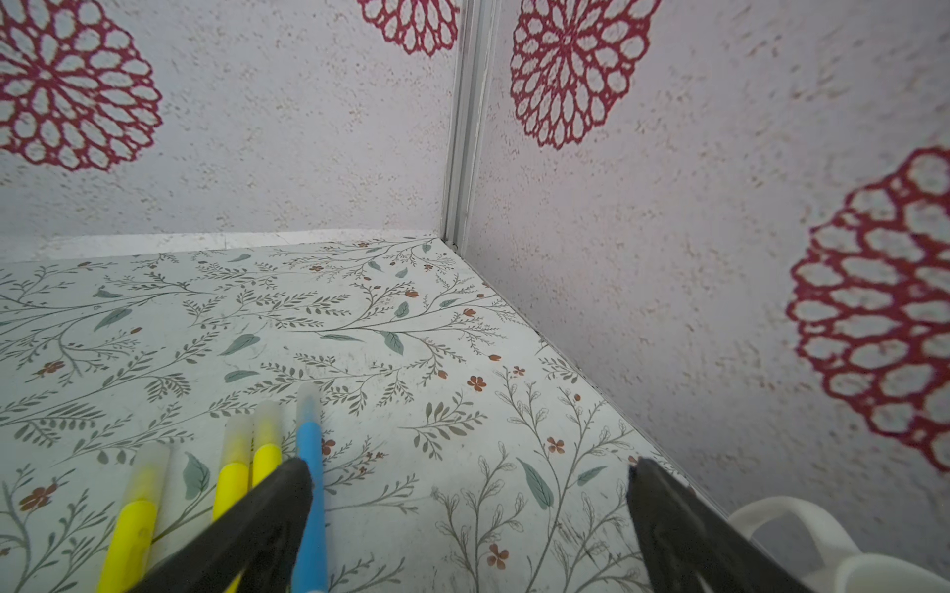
Question: vertical gripper-frame offset to the yellow pen at [126, 557]? (Unit: cm)
Answer: Down 8.3 cm.

Question: left/right distance from the fingertips to the whitish translucent pen cap at [146, 480]
(Unit: cm)
Answer: Left 17.9 cm.

Question: How far must I translate sideways so my jaws align with the yellow pen at [126, 557]? (Unit: cm)
Answer: Left 16.0 cm.

Question: Along the tool's pointing axis, how far past the tip is the whitish translucent pen cap at [146, 480]? (Unit: cm)
Answer: 5.5 cm.

